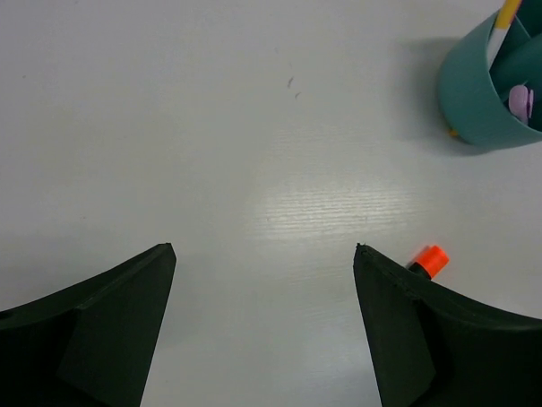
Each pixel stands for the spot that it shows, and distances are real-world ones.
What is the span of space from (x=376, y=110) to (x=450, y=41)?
0.146 meters

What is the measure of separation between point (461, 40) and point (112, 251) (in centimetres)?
44.3

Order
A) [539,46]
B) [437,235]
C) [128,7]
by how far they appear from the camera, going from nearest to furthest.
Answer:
1. [539,46]
2. [128,7]
3. [437,235]

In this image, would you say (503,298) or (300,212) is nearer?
(300,212)

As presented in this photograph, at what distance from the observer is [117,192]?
1.148ft

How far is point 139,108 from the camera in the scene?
1.186ft

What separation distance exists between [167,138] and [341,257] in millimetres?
228

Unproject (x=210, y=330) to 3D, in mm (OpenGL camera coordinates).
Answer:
(-61, -129, -356)

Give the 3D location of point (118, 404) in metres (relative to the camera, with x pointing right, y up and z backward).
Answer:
(-0.044, -0.058, -0.099)

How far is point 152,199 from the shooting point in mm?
356

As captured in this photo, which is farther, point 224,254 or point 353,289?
point 353,289

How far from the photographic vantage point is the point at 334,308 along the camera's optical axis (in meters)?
0.384

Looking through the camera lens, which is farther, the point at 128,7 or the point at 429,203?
the point at 429,203

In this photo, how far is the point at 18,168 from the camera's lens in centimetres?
33.4

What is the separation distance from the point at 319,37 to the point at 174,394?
0.418 m

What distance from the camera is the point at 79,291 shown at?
0.305 ft

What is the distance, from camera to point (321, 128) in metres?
0.400

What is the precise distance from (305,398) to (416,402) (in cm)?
32.7

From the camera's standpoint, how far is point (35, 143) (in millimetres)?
338

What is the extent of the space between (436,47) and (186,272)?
0.407 m

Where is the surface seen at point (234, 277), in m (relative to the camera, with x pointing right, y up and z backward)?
(-0.038, -0.077, -0.365)

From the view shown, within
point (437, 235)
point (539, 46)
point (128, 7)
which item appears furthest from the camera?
point (437, 235)

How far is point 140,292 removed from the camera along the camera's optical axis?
115mm
